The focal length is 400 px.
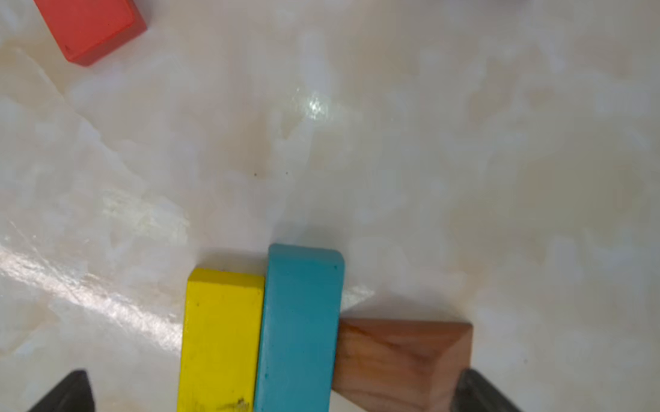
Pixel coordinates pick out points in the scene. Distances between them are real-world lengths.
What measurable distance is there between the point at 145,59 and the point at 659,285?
23.7cm

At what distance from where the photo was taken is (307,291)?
16.1cm

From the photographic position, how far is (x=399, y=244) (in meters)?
0.181

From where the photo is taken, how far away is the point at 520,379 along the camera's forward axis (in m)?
0.198

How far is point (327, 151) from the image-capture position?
16.9 cm

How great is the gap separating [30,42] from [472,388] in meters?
0.188

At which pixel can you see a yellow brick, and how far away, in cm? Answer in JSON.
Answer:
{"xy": [220, 355], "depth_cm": 16.2}

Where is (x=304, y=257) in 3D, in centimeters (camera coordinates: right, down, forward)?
(-1.1, 1.8, 16.1)

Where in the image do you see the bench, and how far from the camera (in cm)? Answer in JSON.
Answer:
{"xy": [582, 199], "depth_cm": 18.9}

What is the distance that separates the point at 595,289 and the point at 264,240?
0.476ft

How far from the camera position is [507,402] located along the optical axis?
86 mm

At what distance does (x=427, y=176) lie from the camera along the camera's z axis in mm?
177

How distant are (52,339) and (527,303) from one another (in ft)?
0.680

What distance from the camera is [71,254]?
16.1 cm

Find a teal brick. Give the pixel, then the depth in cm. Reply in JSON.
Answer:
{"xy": [299, 330], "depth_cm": 16.5}

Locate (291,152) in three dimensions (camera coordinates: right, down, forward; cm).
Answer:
(-1.7, -2.1, 16.7)

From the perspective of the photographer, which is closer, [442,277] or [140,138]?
[140,138]

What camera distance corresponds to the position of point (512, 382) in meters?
0.198

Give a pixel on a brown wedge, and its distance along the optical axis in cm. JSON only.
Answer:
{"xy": [403, 372], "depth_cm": 17.1}
